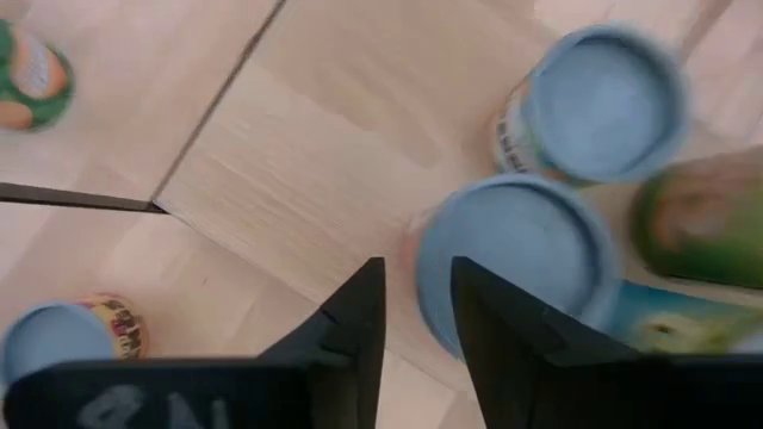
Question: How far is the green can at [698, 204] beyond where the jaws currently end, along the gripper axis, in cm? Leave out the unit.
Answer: 6.4

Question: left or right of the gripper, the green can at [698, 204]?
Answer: right

